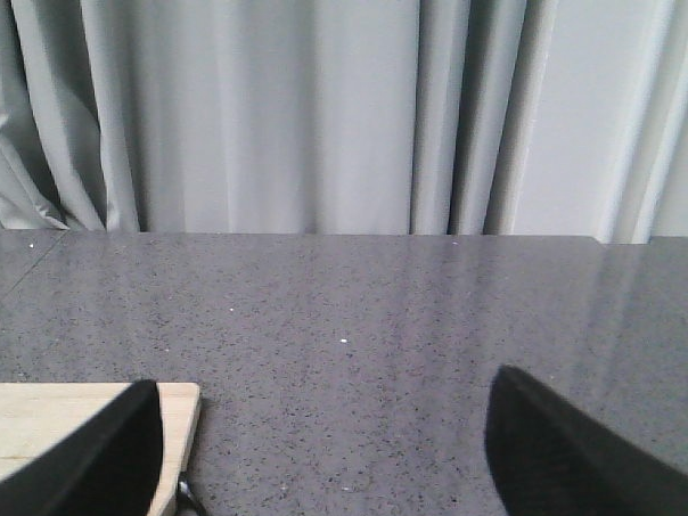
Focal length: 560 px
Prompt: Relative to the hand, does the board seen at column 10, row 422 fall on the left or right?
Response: left

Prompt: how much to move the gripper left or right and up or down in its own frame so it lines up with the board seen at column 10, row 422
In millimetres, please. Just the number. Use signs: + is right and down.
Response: -207, 158

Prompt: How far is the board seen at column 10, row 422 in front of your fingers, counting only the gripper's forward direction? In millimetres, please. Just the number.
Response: 214

